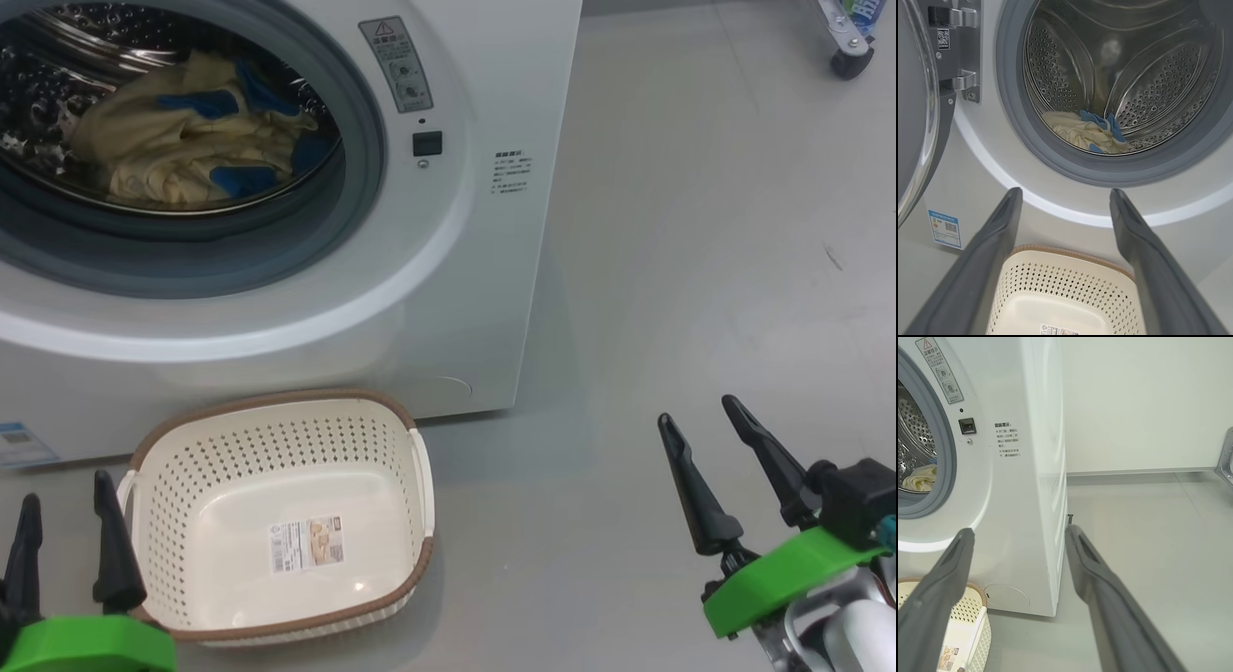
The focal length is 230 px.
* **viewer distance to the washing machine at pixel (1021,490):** 333 mm.
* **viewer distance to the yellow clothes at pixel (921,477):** 508 mm.
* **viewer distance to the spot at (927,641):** 55 mm.
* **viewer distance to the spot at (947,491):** 364 mm.
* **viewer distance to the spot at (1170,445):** 960 mm.
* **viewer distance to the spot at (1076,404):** 861 mm.
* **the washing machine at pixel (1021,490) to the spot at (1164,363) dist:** 740 mm.
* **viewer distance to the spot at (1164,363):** 800 mm.
